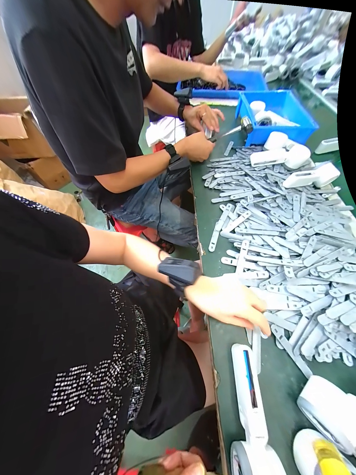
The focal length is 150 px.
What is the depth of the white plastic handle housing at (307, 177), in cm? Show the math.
Edge pixels: (284, 187), (337, 169)
True size ≈ 16.9 cm
Size in the image = √((337 - 284)² + (187 - 169)²) = 56 px
Distance from the camera = focal length · true size / size in the image = 150 · 16.9 / 56 = 45.3 cm
